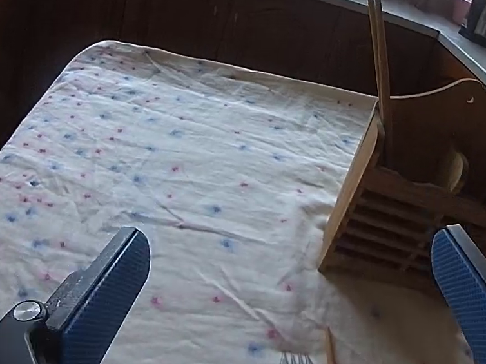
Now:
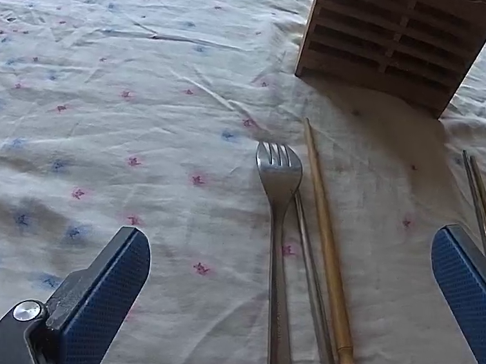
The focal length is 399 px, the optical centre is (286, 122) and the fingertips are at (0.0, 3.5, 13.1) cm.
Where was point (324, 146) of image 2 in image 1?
[342, 355]
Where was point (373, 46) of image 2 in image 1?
[397, 251]
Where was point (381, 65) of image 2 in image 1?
[403, 266]
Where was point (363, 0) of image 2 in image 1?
[391, 214]
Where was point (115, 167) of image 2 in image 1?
out of view
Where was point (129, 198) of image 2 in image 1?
out of view
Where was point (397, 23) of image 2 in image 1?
[422, 233]
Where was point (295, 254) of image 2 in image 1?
out of view
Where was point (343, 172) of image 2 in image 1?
out of view
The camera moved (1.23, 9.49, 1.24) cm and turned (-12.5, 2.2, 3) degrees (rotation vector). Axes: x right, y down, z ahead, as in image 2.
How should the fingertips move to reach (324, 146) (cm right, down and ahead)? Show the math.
Match in image 1: (342, 355)
Lens distortion: too large to triangulate
Depth ≈ 27.9 cm
Right of the camera = (x − centre x) × depth / focal length = (324 − 286) × 27.9 / 399 = 2.7 cm
Down from the camera = (y − centre y) × depth / focal length = (146 − 122) × 27.9 / 399 = 1.7 cm
Offset = (right, down, depth) − fingertips = (2.7, 1.7, 27.9) − (0.0, 3.5, 13.1) = (2.7, -1.8, 14.8) cm
Is that point where the fingertips would close? no
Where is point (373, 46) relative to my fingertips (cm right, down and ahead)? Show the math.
Match in image 1: (397, 251)
Lens distortion: too large to triangulate
Depth ≈ 31.5 cm
Right of the camera ≈ 7.1 cm
Down from the camera ≈ -6.2 cm
Offset = (right, down, depth) − fingertips = (7.1, -6.2, 31.5) − (0.0, 3.5, 13.1) = (7.1, -9.7, 18.4) cm
Is that point where the fingertips would close? no
